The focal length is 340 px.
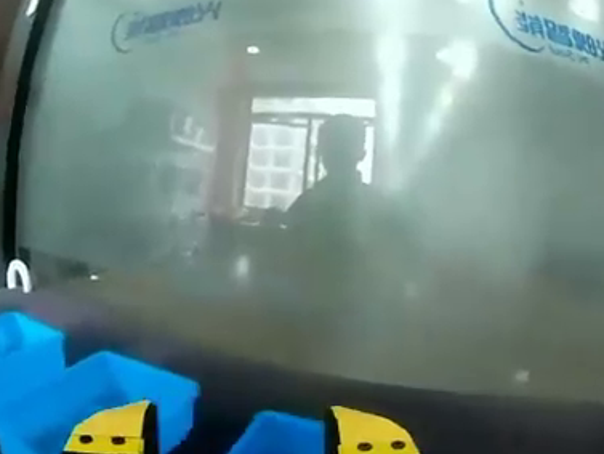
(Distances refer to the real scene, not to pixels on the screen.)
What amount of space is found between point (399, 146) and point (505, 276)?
0.22 meters

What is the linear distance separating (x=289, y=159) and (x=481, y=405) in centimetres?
41.5

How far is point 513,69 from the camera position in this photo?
36.7 centimetres

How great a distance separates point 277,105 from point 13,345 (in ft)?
1.58

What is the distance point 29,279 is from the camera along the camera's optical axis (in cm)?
54.3

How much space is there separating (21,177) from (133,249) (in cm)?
40.3

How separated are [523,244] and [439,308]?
14.3 cm

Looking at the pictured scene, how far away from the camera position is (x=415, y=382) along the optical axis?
1.369 ft

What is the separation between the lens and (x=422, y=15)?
391 millimetres

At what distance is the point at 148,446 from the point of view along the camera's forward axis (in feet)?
0.22

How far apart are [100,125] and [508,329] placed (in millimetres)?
732

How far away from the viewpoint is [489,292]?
0.39 meters

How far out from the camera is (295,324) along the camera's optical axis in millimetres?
456

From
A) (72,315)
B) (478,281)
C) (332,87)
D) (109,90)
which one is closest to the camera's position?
(478,281)

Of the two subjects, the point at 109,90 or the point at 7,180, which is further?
the point at 7,180

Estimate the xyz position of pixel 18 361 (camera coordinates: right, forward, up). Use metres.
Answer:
(-0.277, 0.230, -0.132)

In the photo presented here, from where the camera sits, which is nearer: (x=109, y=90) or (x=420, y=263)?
(x=420, y=263)

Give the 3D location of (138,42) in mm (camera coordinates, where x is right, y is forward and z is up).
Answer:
(-275, 493, 338)

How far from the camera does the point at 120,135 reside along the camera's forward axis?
0.51 m

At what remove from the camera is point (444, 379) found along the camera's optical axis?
40.9 centimetres

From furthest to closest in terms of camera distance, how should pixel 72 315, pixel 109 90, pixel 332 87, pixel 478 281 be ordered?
pixel 109 90 > pixel 72 315 > pixel 332 87 > pixel 478 281

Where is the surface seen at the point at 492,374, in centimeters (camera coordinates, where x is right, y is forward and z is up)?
(27.5, 39.0, -19.6)

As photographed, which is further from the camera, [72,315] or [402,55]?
[72,315]
